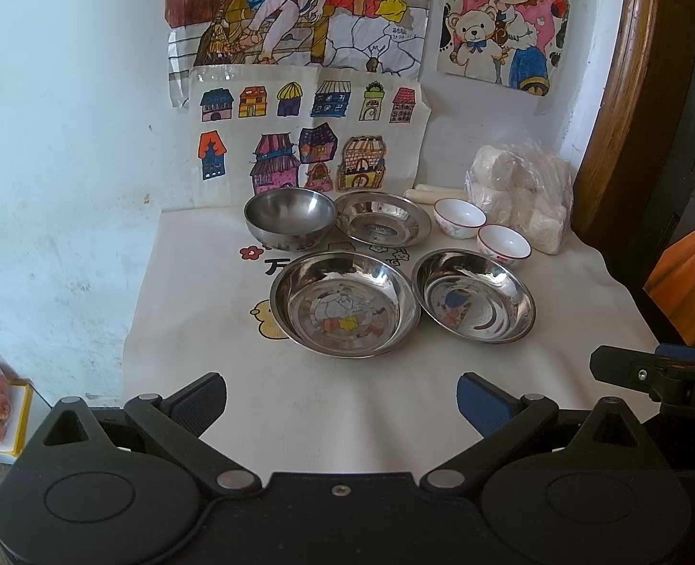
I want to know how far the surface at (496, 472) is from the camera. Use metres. 0.060 m
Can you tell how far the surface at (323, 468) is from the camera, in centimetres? 28.9 cm
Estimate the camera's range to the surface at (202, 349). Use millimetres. 369 mm
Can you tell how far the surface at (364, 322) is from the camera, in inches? 16.6 in
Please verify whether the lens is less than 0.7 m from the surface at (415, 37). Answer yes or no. yes
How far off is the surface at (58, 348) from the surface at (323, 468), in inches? 32.4 in
